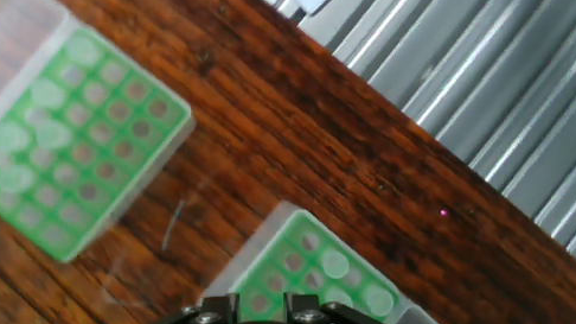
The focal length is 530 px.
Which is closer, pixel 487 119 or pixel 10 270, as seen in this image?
pixel 10 270

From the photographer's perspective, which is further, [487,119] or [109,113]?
[487,119]

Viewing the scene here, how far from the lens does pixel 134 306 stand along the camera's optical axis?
460mm

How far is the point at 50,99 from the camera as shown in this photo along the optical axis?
0.319 m

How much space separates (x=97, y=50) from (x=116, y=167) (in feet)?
0.237

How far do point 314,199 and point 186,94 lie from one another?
14.5 cm

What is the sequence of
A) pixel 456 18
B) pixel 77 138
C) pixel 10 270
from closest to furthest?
1. pixel 77 138
2. pixel 10 270
3. pixel 456 18

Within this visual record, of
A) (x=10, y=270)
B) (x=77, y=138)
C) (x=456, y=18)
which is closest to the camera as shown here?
(x=77, y=138)

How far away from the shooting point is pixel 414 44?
19.01 inches

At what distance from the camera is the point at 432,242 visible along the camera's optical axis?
0.485m

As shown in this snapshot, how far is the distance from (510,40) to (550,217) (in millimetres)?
164

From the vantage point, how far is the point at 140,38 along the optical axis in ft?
1.499

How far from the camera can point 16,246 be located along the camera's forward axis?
44.9 cm

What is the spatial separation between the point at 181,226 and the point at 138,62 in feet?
0.480

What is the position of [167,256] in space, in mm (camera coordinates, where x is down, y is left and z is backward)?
(82, 104, -462)

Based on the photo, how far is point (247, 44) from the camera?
1.530 ft

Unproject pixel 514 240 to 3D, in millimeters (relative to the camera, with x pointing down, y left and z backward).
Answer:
(70, -204, -493)

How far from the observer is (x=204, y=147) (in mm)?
464

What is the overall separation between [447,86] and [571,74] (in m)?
0.117

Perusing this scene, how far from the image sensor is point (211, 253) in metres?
0.466

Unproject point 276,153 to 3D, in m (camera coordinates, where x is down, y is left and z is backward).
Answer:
(-0.007, 0.010, -0.470)

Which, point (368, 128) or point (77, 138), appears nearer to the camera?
point (77, 138)

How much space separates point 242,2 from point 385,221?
0.755 feet
